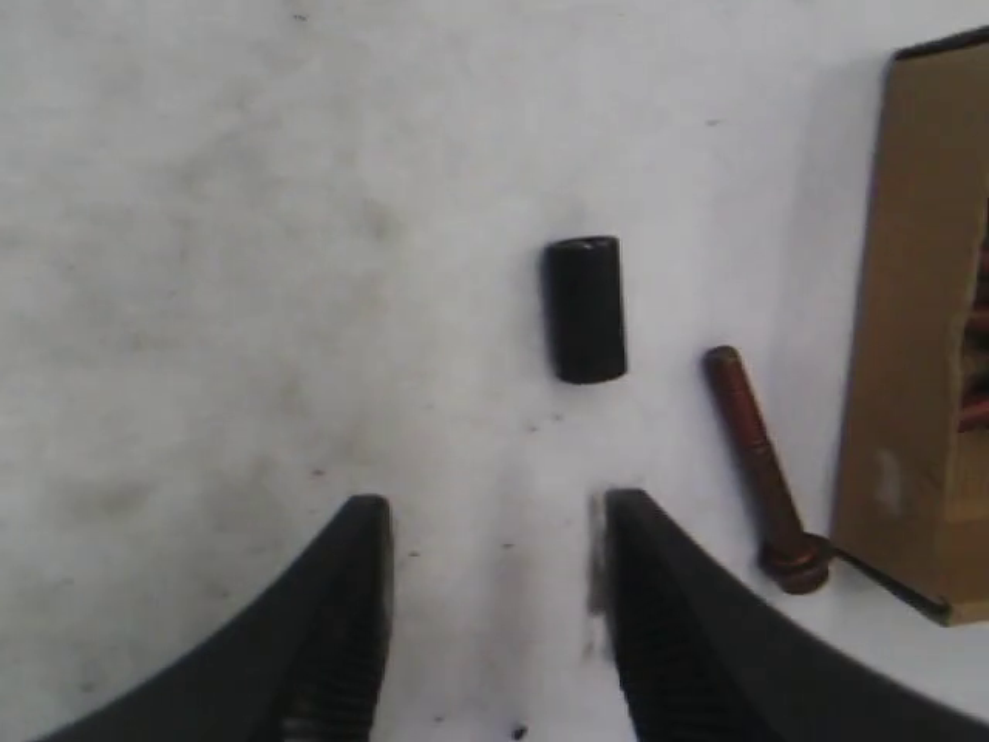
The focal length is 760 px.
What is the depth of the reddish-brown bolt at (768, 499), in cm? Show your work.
True size ≈ 7.1 cm
Endpoints: (702, 359), (812, 591)
Apparent size = √((812 − 702)² + (591 − 359)²) = 257 px
Distance = focal length × true size ÷ apparent size = 760 × 7.1 ÷ 257 = 21.0 cm
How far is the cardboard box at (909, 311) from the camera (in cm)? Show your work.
True size ≈ 14.6 cm
Endpoints: (909, 48), (909, 600)
Apparent size = 600 − 48 = 552 px
Distance = focal length × true size ÷ apparent size = 760 × 14.6 ÷ 552 = 20.1 cm
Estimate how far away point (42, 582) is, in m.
0.154
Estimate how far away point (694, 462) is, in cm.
20.9
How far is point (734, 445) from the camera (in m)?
0.209
